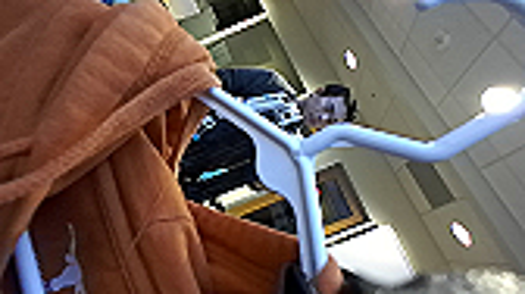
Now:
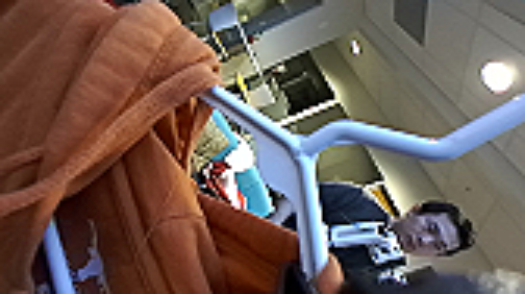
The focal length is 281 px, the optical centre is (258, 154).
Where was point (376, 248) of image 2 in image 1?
[280, 112]
